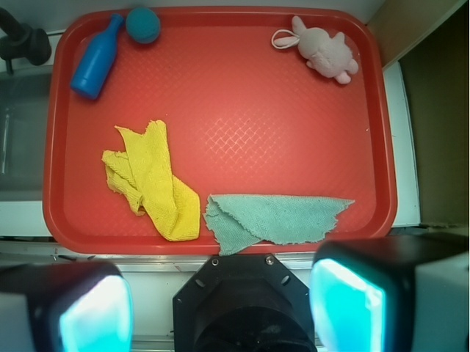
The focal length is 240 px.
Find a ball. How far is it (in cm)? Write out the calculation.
Pixel: (143, 26)
Edges: (125, 25), (160, 25)
Size in pixels = 160 - 125 = 35 px
True size: about 4.4 cm
Depth = focal length * true size / size in pixels = 240 * 4.4 / 35 = 30.2 cm
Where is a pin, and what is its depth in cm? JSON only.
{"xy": [96, 59], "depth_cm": 29.4}
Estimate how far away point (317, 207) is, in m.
0.292
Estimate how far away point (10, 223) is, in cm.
30.8
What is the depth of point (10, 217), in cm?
30.8
